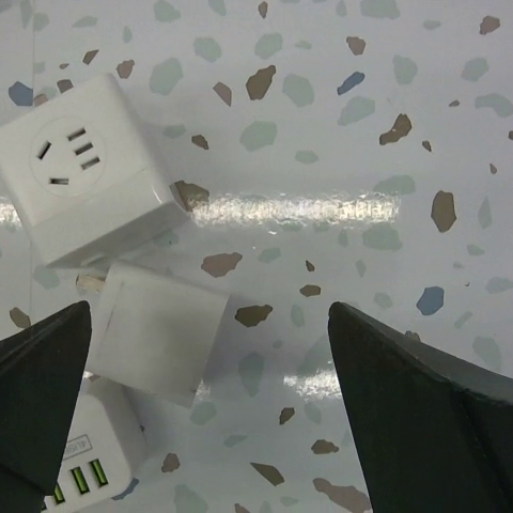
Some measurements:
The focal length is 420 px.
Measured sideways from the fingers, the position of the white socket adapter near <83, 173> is forty-nine millimetres left.
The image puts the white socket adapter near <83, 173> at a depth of one hundred sixty-three millimetres.
